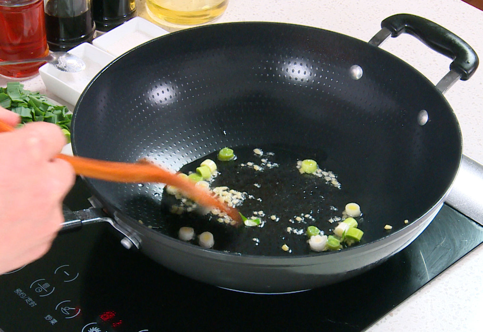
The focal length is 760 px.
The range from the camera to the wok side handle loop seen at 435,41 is 64 cm.
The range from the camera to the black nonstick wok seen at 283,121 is 70 cm.
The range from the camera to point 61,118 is 65 cm.
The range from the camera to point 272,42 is 69 cm.
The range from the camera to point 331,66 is 69 cm.
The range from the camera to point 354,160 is 67 cm.
